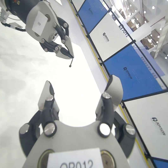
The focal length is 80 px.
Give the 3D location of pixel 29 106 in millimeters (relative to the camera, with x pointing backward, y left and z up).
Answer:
(-240, 188, -79)

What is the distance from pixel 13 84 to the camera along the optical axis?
22.9 cm

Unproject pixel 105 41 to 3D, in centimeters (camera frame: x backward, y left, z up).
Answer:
(-237.5, -70.9, 142.1)

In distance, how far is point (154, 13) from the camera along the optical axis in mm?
4292

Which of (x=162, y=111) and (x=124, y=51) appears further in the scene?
(x=124, y=51)

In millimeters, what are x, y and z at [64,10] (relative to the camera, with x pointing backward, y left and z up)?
(-2284, 677, 2535)

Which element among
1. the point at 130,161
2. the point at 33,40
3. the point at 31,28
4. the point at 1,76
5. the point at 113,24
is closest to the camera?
the point at 31,28

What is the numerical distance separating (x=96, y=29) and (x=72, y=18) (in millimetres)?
994

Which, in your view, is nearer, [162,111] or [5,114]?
[5,114]

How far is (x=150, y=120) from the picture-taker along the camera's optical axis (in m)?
1.86

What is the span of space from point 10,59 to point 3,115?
197 mm

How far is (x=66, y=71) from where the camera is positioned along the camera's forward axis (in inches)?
17.17

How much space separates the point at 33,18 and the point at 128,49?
7.974ft

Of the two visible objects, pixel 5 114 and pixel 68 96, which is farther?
pixel 68 96

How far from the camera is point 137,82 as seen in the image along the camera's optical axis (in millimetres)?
1958

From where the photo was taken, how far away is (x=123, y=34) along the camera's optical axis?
79.93 inches

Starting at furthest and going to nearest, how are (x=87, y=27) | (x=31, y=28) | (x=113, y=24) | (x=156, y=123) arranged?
(x=87, y=27) → (x=113, y=24) → (x=156, y=123) → (x=31, y=28)

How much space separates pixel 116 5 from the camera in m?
4.46

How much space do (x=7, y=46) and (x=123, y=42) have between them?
99.72 inches

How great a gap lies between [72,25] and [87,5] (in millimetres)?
1170

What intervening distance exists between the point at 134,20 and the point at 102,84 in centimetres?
599.0

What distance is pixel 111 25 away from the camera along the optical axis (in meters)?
2.18

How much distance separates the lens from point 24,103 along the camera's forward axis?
9.16 inches
